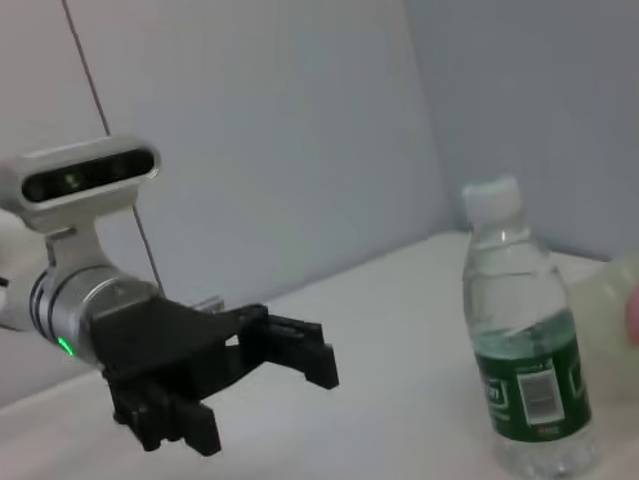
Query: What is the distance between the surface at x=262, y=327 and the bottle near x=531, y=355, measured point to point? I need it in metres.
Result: 0.152m
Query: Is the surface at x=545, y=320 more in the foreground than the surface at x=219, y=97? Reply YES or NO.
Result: YES
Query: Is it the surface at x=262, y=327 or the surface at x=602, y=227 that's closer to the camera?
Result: the surface at x=262, y=327
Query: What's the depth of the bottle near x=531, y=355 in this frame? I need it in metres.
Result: 0.442m
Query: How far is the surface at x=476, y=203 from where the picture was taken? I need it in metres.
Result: 0.433m
